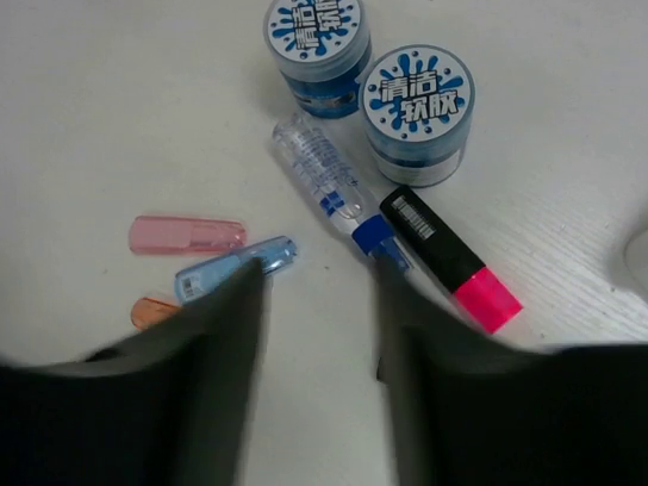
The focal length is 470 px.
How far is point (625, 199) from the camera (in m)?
0.288
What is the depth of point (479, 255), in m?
0.294
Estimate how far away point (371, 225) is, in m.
0.288
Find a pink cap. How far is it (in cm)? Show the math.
Position in the image: (155, 235)
Edge pixels: (129, 235), (245, 235)
Size in the image = 245 - 129 = 116 px
Actual size ≈ 8.3 cm
Distance from the camera = focal length · actual size / size in the image = 470 · 8.3 / 116 = 33.6 cm
